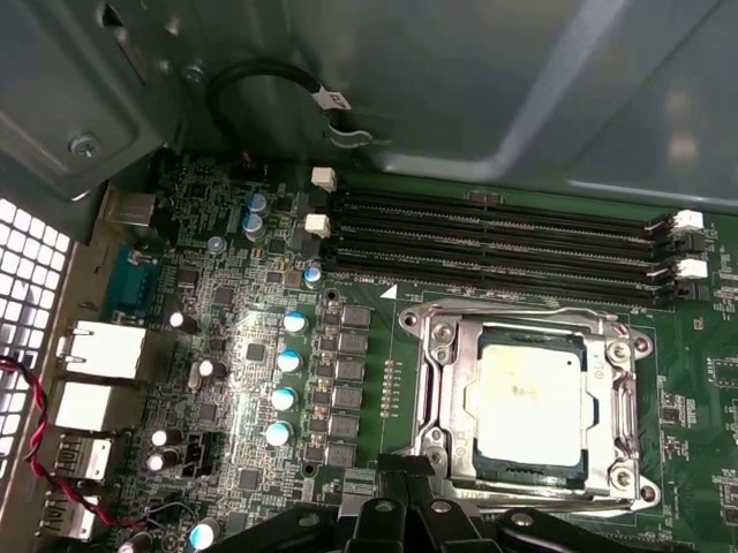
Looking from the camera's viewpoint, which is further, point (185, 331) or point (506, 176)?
point (506, 176)

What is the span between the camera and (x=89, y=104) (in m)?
0.116

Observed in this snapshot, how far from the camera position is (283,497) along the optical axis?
0.165 m

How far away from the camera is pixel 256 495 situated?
0.165 metres

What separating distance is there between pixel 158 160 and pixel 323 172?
0.246 feet

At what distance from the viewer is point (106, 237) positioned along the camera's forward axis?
6.43 inches

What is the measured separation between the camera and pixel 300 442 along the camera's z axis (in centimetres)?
17.0

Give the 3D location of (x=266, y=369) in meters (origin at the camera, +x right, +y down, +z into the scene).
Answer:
(-0.039, 0.033, 0.176)

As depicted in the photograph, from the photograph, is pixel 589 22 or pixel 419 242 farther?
pixel 419 242

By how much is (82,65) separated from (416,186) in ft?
0.416

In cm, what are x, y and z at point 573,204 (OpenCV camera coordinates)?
(8.9, -3.4, 19.6)

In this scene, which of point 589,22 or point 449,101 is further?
point 449,101

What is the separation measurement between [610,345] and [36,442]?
0.614 feet

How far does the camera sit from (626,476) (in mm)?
165

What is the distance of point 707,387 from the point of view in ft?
0.591

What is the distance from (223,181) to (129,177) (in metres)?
0.037

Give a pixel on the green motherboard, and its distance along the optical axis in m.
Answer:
(231,347), 0.178 m

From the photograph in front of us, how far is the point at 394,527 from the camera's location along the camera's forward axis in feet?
0.330

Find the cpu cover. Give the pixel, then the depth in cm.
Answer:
[444, 380], 17.2 cm
